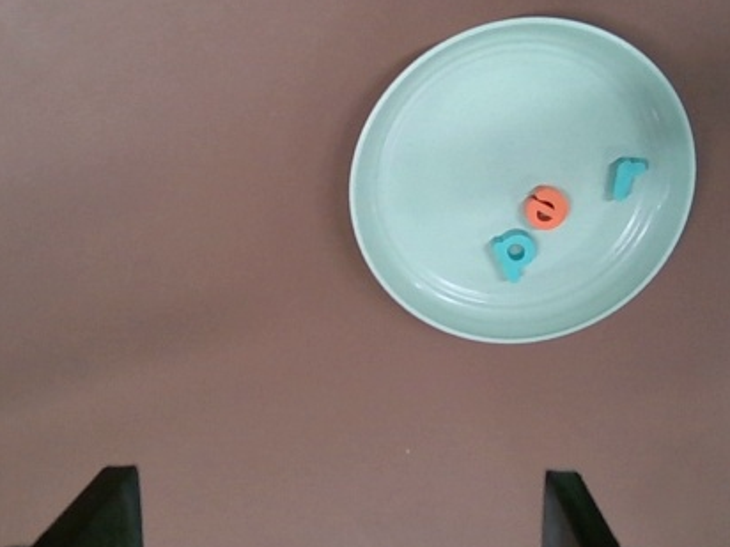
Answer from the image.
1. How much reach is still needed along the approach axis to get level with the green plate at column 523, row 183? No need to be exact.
258 mm.
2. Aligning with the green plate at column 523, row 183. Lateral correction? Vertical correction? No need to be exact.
The offset is 91 mm to the right and 62 mm up.
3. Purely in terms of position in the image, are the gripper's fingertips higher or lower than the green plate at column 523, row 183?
In the image, the gripper's fingertips appear lower than the green plate at column 523, row 183.
